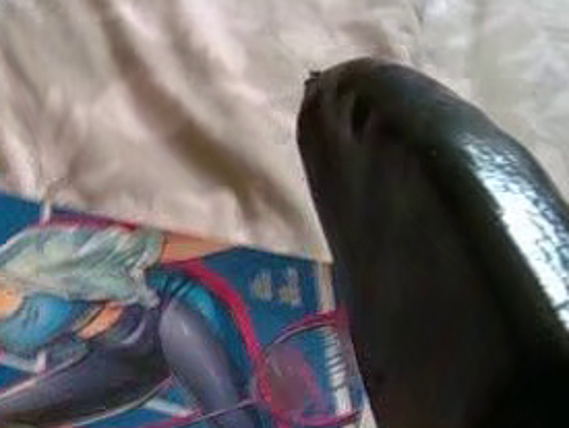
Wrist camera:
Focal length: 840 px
Query: How far back from the lens is point (435, 5)? Answer in cm.
Result: 49.8 cm.
Query: Of point (226, 75) and point (553, 15), which one is farther from the camera?
Result: Point (553, 15) lies farther out.
Query: Point (232, 166) vs the comic book seen at (141, 408), which is nearer the lens? Answer "n/a" if you can't see it.
Result: The nearer one is the comic book seen at (141, 408).
